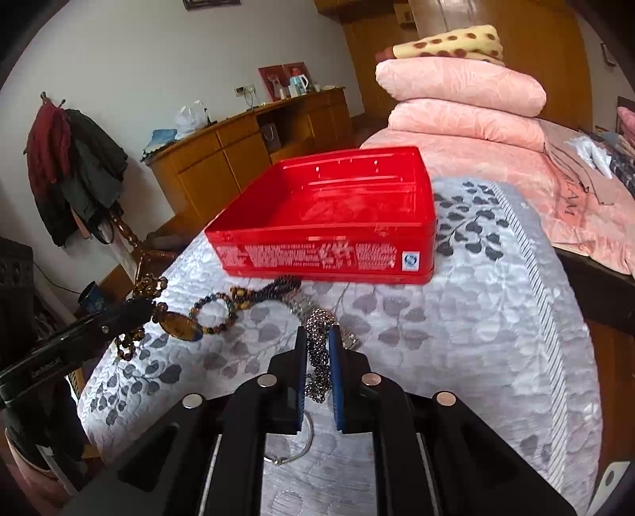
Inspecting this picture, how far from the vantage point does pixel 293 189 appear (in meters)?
0.44

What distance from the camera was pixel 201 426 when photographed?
0.06 meters

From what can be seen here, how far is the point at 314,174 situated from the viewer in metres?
0.41

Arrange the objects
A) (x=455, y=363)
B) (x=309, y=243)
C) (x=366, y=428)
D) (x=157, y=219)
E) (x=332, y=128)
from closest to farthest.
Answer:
(x=366, y=428), (x=455, y=363), (x=309, y=243), (x=157, y=219), (x=332, y=128)

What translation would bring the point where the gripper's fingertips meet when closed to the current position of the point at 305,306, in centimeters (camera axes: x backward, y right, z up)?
(-8.7, -1.2, 0.4)

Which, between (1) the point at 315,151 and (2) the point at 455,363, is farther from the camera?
(1) the point at 315,151

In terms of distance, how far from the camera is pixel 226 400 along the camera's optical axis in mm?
70

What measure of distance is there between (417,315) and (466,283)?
2.48 inches

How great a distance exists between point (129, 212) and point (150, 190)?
0.24 metres

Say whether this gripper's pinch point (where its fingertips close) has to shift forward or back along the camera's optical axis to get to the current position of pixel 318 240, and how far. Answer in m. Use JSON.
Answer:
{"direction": "forward", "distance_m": 0.087}

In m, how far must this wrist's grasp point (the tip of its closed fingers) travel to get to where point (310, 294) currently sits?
0.12

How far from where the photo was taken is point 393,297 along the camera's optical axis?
21.7cm

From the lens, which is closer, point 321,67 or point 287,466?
point 287,466

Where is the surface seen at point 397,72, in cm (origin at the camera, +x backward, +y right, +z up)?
(-63.5, 29.3, 72.2)

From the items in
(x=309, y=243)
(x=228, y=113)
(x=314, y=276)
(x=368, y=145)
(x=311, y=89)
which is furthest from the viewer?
(x=311, y=89)

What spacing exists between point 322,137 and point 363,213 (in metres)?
2.32

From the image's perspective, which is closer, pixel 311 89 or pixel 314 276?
pixel 314 276

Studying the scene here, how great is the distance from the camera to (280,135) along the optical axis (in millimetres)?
2078

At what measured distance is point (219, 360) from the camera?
0.21 m

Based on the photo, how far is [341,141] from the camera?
2471 millimetres

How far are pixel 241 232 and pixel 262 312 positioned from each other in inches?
3.33

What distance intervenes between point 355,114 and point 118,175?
347.7 centimetres

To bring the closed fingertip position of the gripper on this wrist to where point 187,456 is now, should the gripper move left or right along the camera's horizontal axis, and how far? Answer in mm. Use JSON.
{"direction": "left", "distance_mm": 34}

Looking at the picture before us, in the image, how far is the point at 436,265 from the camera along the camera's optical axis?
0.23 meters

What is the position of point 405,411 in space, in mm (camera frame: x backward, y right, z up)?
(-62, 27, -43)

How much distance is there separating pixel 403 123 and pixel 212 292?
89.7cm

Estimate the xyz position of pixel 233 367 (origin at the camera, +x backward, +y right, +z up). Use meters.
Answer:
(-0.200, -0.076, -0.088)
